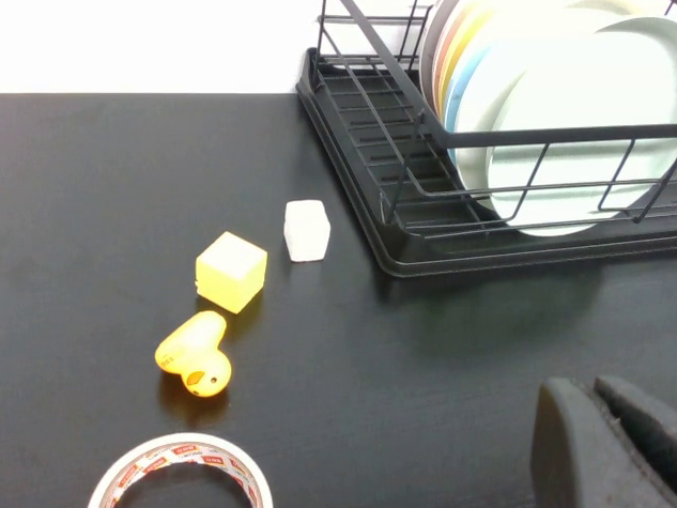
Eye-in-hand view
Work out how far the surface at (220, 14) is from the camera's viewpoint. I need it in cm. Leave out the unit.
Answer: 64.7
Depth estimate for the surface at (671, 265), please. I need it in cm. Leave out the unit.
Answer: 58.7
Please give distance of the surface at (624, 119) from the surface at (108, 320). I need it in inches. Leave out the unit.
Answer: 17.5
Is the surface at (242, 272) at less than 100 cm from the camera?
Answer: yes
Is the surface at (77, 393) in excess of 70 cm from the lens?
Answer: no
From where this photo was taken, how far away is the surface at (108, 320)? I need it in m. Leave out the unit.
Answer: 0.449
